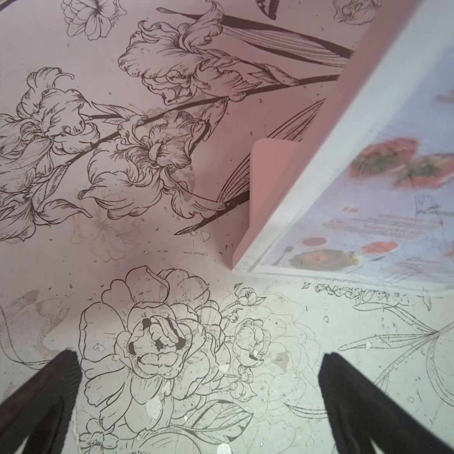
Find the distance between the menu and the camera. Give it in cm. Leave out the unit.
9.5
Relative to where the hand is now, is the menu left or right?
right
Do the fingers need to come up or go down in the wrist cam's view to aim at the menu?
up
